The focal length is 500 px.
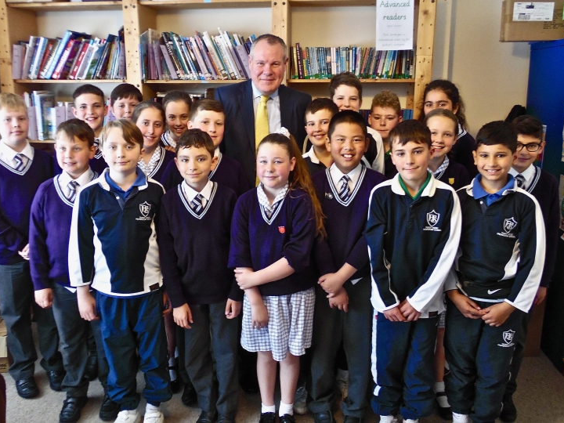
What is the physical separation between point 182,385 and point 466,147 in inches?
72.6

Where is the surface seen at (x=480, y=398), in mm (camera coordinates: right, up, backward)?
(784, -738, -2010)

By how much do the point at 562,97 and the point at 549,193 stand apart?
0.85 metres

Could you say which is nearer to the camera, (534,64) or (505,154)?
(505,154)

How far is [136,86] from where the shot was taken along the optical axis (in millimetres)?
3435

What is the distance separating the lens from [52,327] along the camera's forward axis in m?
2.40

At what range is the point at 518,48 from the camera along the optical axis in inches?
135

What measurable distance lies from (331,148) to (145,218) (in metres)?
0.81

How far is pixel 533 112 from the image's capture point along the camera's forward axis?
3.18 meters

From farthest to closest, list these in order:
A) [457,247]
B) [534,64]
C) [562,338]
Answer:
[534,64] → [562,338] → [457,247]

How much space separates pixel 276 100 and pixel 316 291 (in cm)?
108

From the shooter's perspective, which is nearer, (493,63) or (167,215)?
(167,215)

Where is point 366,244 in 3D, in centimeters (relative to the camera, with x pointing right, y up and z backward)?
(33, -13, -199)

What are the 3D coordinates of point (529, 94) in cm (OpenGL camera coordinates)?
(160, 76, -330)

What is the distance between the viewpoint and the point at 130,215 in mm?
1976

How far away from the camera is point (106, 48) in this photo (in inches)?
138

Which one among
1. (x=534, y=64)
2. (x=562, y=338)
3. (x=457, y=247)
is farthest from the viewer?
(x=534, y=64)

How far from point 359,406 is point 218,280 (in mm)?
795

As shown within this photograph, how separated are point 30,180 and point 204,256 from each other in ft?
3.22

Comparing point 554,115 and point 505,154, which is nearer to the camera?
point 505,154

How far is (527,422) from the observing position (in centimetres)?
225

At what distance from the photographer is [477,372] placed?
2.03 m

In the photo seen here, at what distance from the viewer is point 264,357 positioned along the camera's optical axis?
6.91 ft
